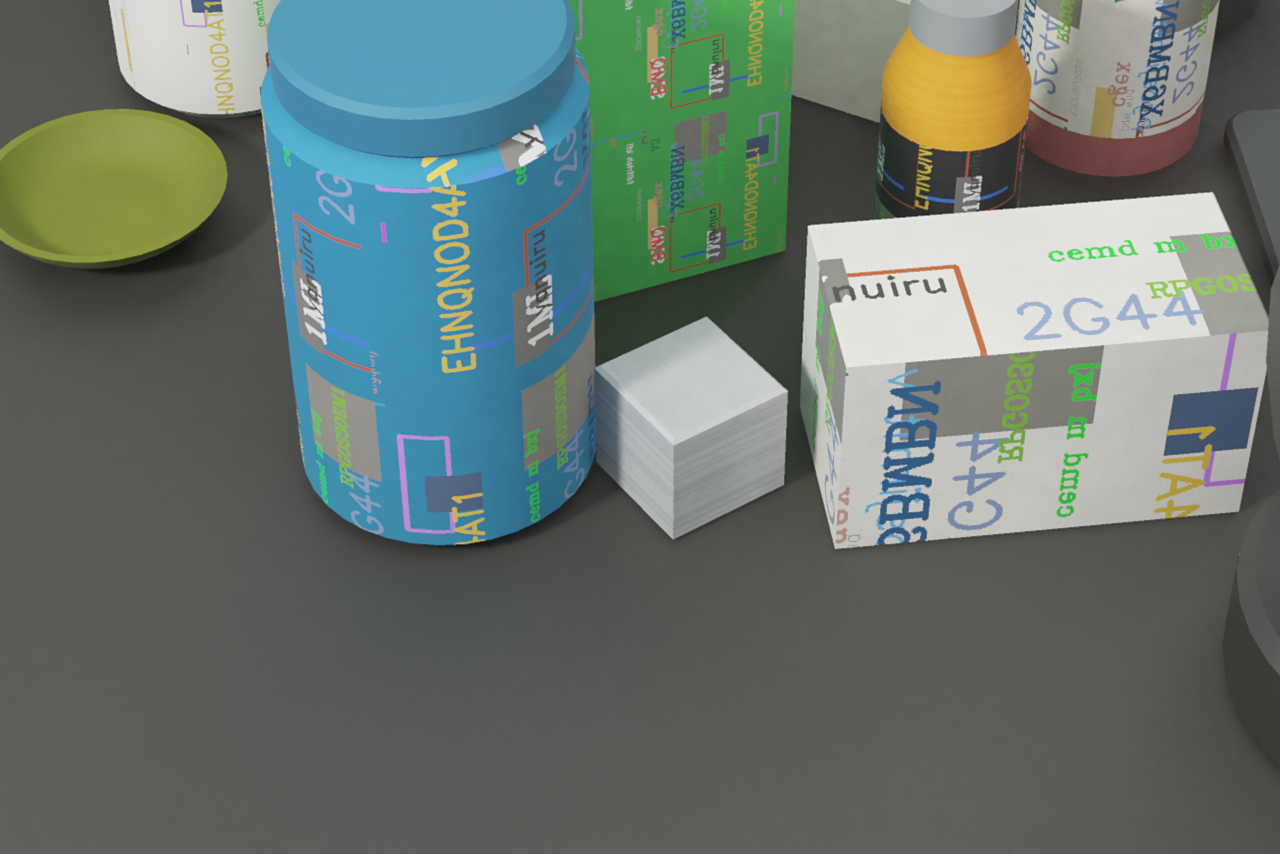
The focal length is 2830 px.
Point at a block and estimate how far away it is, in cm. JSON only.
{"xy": [690, 426], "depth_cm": 75.0}
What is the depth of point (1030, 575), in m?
0.762
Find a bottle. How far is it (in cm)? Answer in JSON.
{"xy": [953, 112], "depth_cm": 79.3}
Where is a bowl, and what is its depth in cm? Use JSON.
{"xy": [107, 187], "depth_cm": 88.2}
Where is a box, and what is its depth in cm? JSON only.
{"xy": [1029, 368], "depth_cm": 73.2}
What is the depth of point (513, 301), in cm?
71.3
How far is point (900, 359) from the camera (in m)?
0.725
